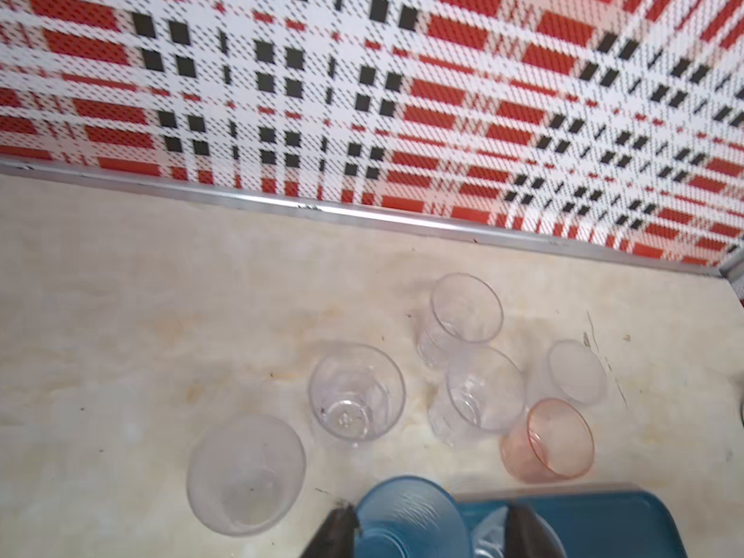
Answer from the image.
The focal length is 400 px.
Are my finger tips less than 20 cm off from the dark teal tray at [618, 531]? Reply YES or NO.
NO.
